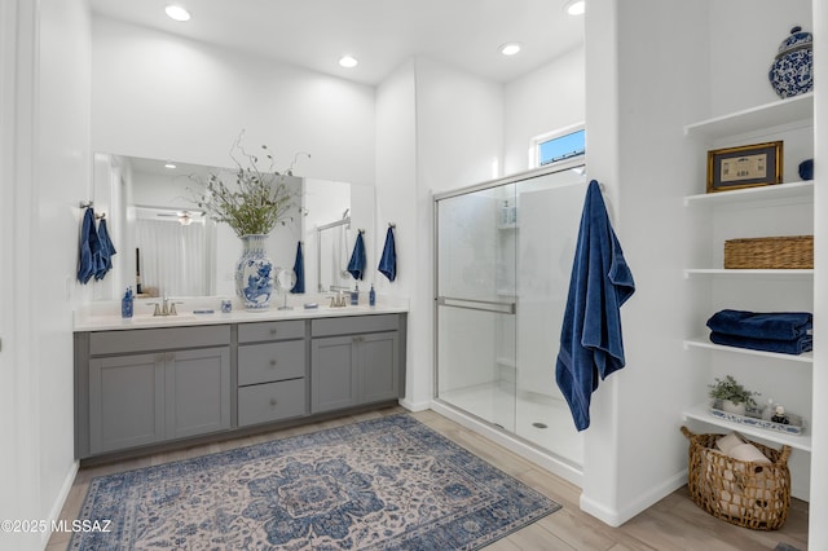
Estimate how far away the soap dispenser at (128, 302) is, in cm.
279.9
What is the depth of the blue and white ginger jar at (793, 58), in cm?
197.6
